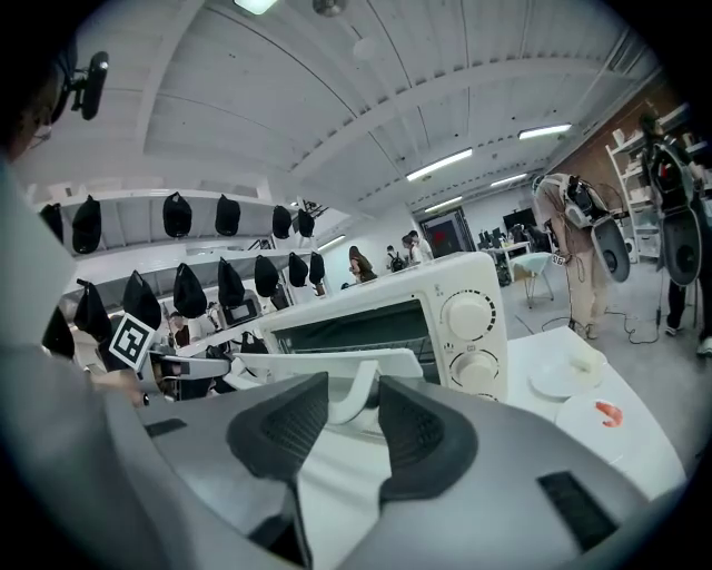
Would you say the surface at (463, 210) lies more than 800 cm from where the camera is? nope
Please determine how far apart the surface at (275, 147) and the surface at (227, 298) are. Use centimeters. 196.4 cm or so.
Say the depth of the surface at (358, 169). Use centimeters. Depth: 256.3 cm.
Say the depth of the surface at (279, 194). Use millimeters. Roughly 1846 mm from the viewpoint.
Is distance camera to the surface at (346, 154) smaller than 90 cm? nope
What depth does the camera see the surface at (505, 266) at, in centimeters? Roughly 314.3 cm from the viewpoint.
